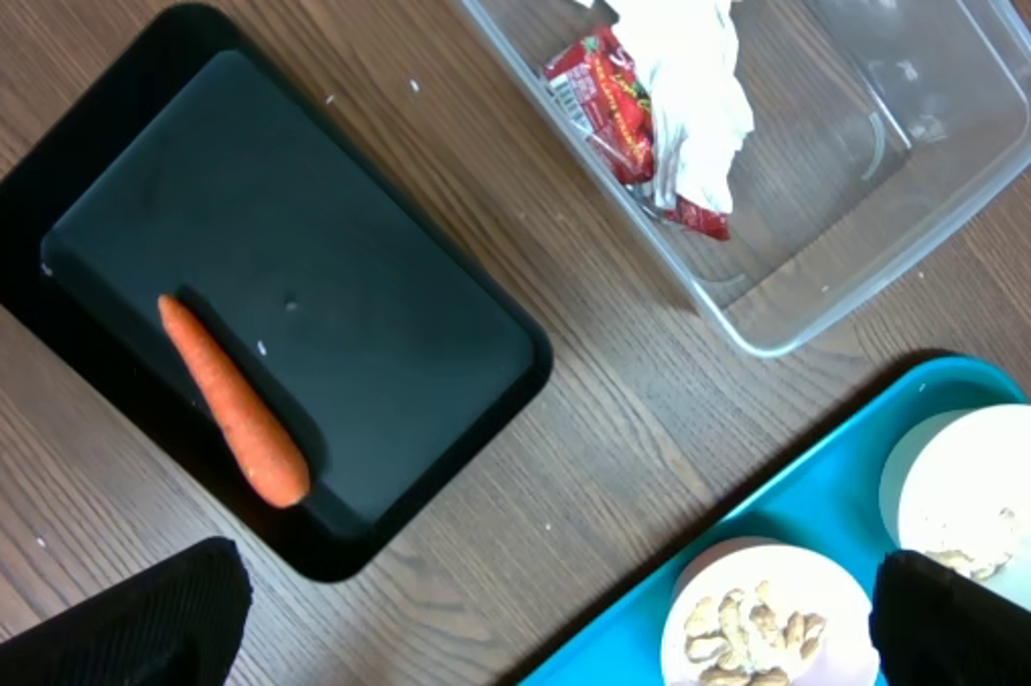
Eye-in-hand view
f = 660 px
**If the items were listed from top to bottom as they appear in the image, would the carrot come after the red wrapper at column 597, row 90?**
yes

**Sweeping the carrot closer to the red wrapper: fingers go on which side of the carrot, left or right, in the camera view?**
left

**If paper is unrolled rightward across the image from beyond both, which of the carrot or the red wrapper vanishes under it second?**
the red wrapper

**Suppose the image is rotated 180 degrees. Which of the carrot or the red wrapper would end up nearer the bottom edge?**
the red wrapper

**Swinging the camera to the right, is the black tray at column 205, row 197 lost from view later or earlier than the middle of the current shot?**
earlier

